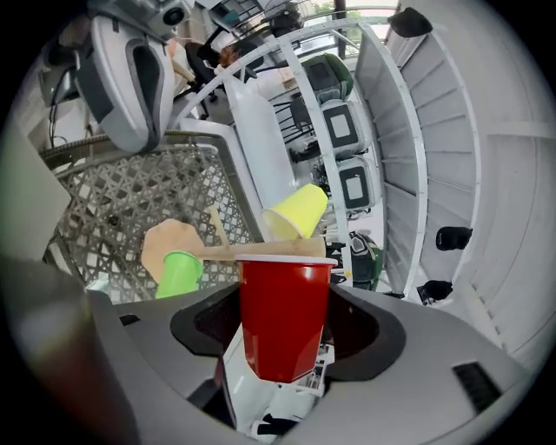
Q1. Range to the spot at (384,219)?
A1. 41.5 inches

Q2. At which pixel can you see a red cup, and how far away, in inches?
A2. (283,291), 2.5 inches

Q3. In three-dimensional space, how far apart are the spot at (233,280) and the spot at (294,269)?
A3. 17.5 inches

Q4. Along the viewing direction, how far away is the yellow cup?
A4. 5.6 inches

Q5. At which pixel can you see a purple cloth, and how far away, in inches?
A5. no purple cloth in view

